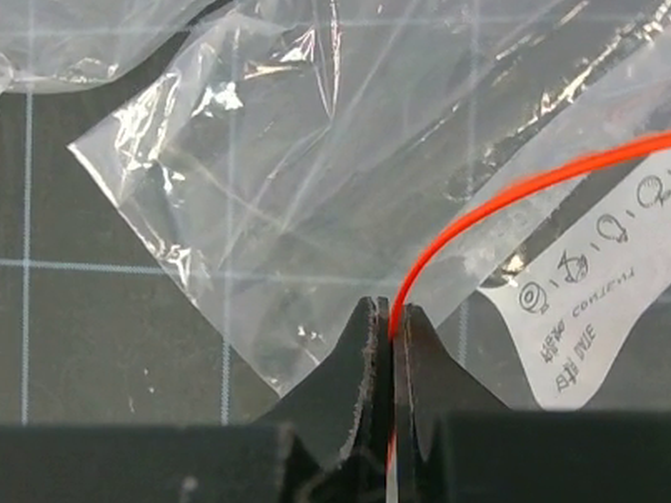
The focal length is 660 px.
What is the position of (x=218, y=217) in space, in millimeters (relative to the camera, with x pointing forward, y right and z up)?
(296, -51, 15)

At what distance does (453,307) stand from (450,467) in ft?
0.774

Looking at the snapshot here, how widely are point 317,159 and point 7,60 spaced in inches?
5.78

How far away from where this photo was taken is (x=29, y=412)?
0.329 m

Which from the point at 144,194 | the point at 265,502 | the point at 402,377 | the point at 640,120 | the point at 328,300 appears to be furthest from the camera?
the point at 144,194

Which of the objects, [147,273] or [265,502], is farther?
[147,273]

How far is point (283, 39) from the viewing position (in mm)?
283

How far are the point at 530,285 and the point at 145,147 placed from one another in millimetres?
181

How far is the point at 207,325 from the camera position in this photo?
0.299m

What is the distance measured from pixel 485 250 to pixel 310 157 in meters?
0.084

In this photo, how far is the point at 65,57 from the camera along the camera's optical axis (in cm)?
29.9

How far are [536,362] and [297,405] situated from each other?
7.45 inches

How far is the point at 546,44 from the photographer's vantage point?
0.250m

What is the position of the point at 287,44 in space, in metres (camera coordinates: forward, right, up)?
(0.282, -0.020, 0.089)

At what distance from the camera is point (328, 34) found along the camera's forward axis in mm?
277

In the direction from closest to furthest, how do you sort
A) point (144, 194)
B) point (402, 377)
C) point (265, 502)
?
point (265, 502), point (402, 377), point (144, 194)

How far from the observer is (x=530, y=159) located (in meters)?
0.254

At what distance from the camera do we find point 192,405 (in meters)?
0.303

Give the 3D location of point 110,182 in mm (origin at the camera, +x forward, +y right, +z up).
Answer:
(311, -102, 32)

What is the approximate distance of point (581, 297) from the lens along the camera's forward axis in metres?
0.251

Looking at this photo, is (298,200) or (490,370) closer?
(490,370)

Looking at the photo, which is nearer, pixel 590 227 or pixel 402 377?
pixel 402 377

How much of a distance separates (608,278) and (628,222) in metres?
0.024
